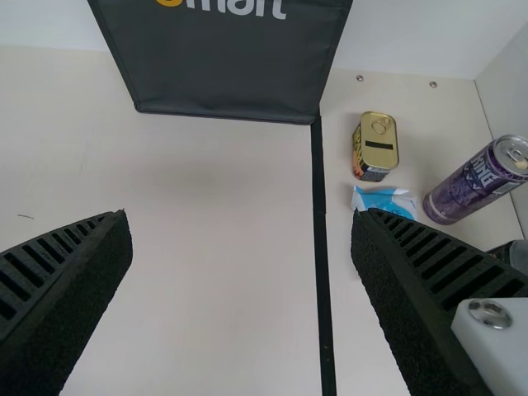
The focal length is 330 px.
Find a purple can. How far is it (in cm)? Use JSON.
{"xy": [497, 169], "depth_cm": 35.4}
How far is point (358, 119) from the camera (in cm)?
55.2
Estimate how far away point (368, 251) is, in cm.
9.9
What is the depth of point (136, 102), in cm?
51.2
